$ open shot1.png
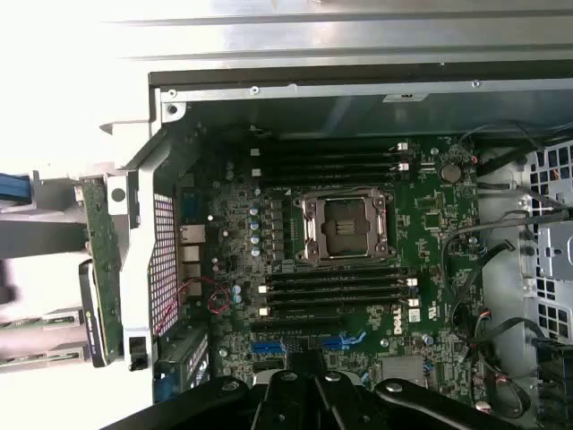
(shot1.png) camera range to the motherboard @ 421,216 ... 368 mm.
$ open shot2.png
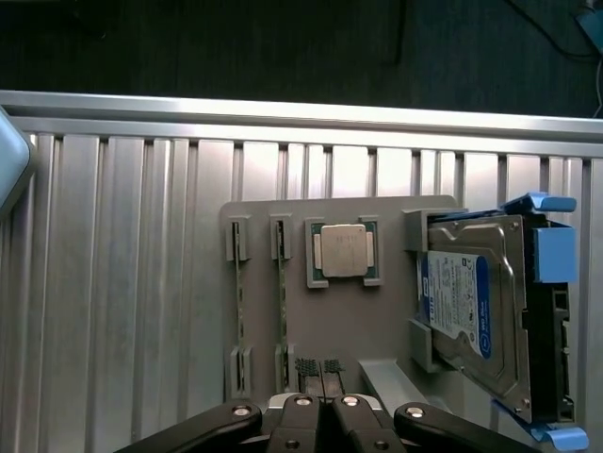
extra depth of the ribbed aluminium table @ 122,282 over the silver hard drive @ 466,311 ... 95 mm.
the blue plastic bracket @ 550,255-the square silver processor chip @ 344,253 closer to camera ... The blue plastic bracket.
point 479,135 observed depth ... 343 mm.
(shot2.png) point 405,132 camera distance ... 337 mm.
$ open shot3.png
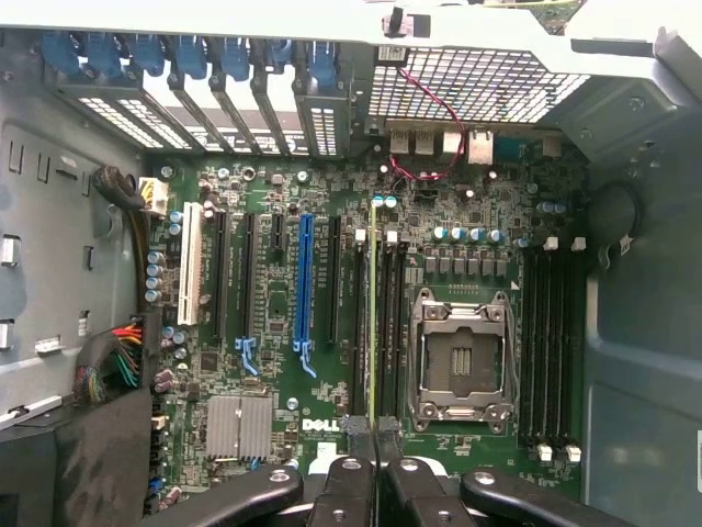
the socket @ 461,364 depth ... 314 mm.
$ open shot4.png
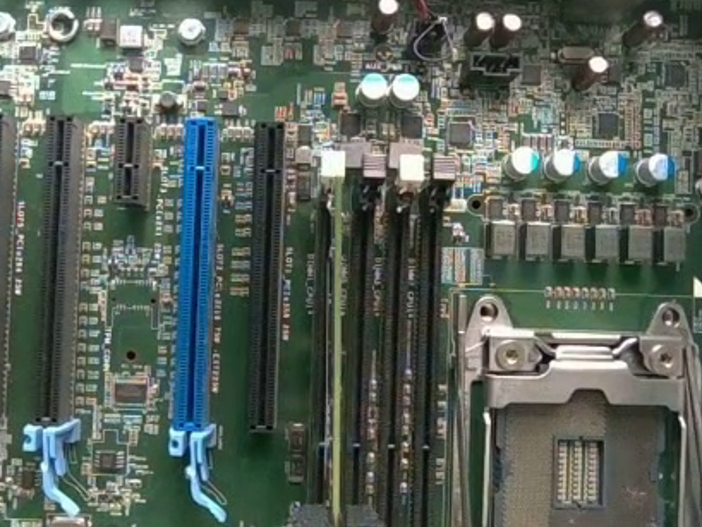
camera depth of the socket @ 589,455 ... 207 mm.
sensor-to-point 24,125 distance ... 200 mm.
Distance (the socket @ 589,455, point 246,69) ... 157 mm.
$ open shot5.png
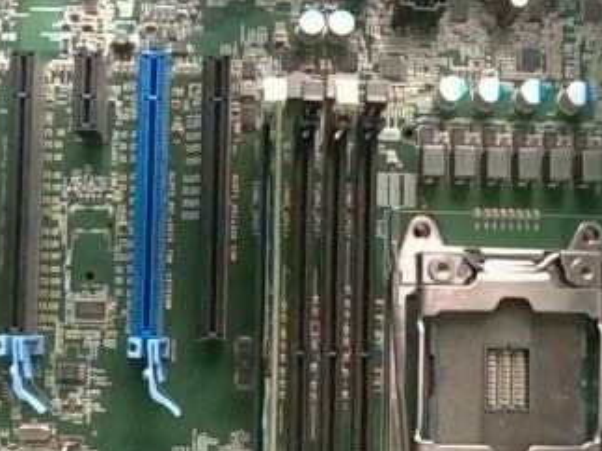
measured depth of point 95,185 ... 239 mm.
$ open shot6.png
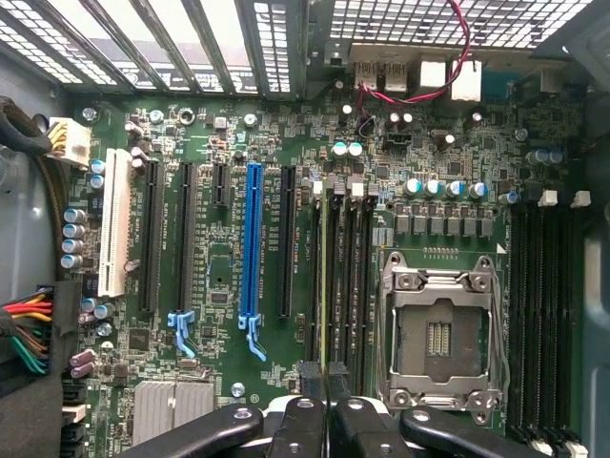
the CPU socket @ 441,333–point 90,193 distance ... 233 mm.
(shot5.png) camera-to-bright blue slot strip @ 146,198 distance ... 230 mm.
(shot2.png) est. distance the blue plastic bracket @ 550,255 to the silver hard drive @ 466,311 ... 72 mm.
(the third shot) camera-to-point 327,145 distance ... 289 mm.
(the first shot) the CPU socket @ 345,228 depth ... 362 mm.
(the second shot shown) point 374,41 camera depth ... 1214 mm.
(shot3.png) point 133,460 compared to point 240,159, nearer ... Point 133,460.
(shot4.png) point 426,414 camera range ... 204 mm.
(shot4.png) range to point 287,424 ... 202 mm.
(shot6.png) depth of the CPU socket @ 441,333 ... 230 mm.
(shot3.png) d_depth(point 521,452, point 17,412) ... 115 mm.
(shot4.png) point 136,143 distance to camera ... 195 mm.
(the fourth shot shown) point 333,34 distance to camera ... 210 mm.
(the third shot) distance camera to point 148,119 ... 254 mm.
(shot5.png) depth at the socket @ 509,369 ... 241 mm.
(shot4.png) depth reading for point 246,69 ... 207 mm.
